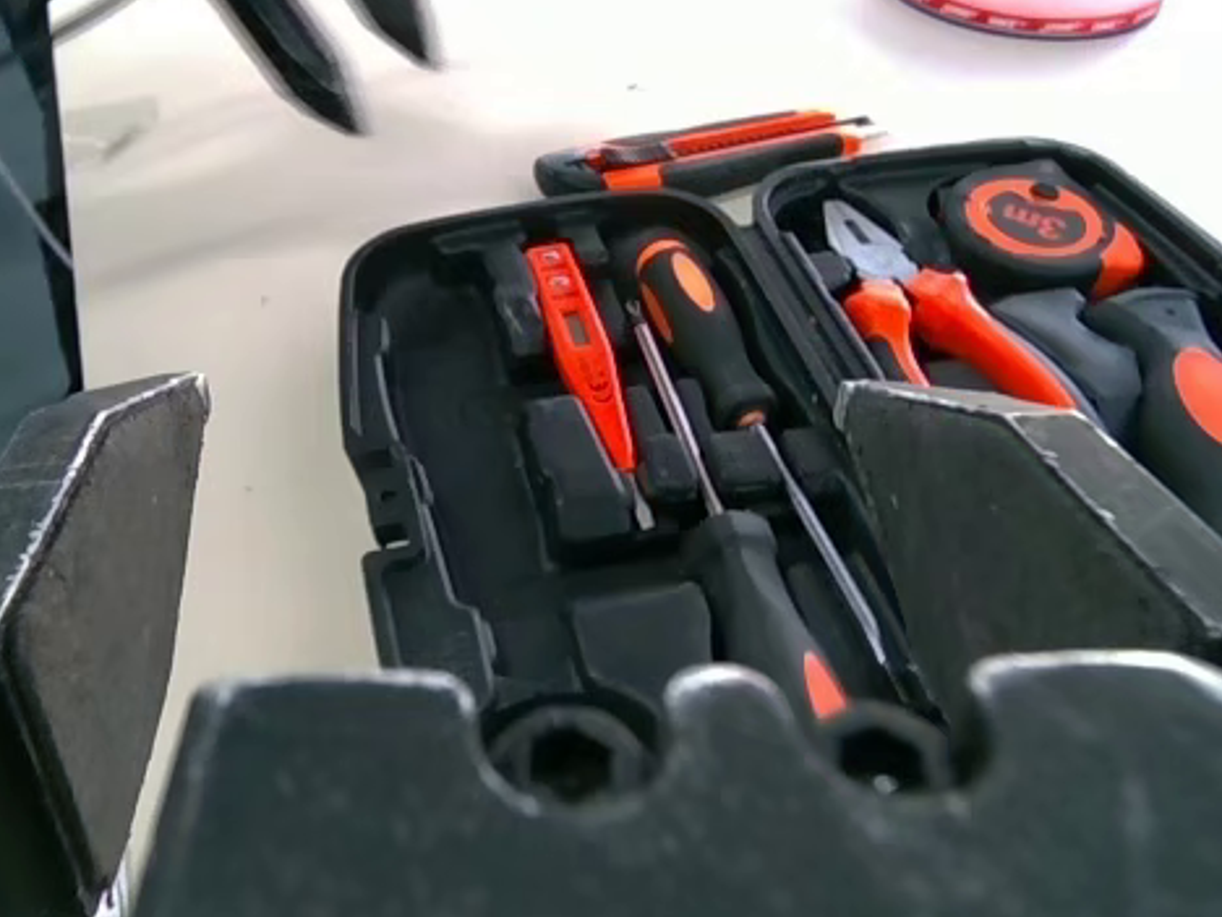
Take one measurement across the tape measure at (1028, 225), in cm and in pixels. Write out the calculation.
Actual span: about 5.9 cm
Edge pixels: (945, 221), (1130, 231)
Span in pixels = sqrt((1130 - 945)^2 + (231 - 221)^2) = 185 px
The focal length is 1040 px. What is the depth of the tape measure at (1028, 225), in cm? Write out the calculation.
Depth = focal length * actual span / span in pixels = 1040 * 5.9 / 185 = 33.2 cm
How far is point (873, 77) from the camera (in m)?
0.470
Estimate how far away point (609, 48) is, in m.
0.497
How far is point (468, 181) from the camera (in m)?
0.412
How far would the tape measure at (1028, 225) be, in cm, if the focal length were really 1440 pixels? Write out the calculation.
Depth = focal length * actual span / span in pixels = 1440 * 5.9 / 185 = 45.9 cm
